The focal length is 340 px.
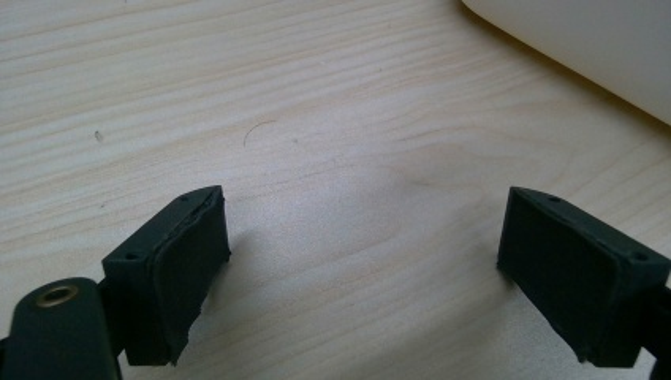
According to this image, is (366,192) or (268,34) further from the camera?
(268,34)

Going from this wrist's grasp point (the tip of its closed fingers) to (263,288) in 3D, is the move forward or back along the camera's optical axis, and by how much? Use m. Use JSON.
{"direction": "back", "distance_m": 0.018}

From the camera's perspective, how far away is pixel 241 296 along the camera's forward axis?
0.310ft

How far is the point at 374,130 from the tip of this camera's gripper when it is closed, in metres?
0.030

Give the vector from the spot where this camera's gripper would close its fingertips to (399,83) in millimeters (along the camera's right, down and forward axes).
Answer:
(15, -49, 19)

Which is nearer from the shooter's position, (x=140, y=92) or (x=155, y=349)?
(x=155, y=349)

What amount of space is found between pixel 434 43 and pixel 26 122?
0.524ft

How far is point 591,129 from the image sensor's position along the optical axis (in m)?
0.122

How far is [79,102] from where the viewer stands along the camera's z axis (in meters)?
0.128

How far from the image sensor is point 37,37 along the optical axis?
146mm

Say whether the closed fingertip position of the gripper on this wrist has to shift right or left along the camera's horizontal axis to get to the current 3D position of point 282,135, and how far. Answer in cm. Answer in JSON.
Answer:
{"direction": "left", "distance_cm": 2.8}

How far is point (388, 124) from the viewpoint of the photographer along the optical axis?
123 millimetres

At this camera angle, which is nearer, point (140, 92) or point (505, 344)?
point (505, 344)

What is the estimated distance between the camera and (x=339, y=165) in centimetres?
11.5

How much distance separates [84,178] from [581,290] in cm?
14.0

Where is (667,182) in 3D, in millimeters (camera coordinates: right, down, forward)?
(109, -2, 112)

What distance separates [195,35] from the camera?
0.146 m

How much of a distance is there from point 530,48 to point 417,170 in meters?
0.082

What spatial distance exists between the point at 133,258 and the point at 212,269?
0.087ft

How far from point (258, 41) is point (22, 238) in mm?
107

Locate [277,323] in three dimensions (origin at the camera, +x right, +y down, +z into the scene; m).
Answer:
(-0.015, 0.035, 0.091)

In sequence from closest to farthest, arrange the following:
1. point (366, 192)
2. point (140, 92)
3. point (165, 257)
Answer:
1. point (165, 257)
2. point (366, 192)
3. point (140, 92)

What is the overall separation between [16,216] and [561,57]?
0.652ft

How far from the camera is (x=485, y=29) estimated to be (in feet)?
0.487

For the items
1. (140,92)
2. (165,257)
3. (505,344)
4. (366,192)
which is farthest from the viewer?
(140,92)

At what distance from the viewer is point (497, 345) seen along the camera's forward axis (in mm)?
88

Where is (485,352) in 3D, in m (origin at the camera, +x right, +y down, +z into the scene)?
(0.038, 0.042, 0.088)
